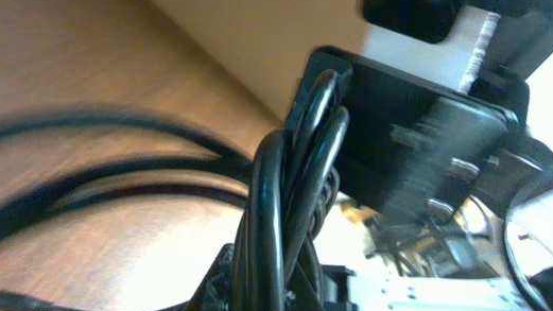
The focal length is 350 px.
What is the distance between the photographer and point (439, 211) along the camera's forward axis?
17.3 cm

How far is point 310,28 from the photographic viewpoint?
80.3cm

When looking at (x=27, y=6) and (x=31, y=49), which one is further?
(x=27, y=6)

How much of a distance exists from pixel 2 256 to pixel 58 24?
40.3 centimetres

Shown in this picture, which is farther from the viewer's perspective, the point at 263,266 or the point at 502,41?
the point at 502,41

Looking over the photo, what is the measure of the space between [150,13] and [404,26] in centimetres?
76.4

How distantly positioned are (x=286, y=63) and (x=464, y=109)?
0.740m

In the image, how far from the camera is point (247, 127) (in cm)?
79.3

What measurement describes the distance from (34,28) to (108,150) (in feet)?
0.786

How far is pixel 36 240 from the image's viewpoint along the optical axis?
1.199 ft

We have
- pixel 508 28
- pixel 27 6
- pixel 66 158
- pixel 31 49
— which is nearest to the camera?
pixel 508 28

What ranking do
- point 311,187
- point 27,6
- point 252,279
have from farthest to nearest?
point 27,6 > point 311,187 > point 252,279

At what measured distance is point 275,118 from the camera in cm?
92.0

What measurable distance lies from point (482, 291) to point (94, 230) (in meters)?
0.451

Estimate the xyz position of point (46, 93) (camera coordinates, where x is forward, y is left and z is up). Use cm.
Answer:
(47.0, 32.8, 8.7)

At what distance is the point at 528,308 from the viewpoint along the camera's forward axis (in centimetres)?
36.5

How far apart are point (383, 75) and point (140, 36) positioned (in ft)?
2.200

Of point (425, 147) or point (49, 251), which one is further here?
point (49, 251)

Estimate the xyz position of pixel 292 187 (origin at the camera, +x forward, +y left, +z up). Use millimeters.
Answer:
(94, -4, -9)

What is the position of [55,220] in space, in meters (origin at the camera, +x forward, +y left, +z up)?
(0.390, 0.256, -0.075)

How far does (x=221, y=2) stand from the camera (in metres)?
0.799

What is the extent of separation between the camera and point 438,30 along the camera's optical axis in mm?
152

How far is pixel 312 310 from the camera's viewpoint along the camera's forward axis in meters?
0.063
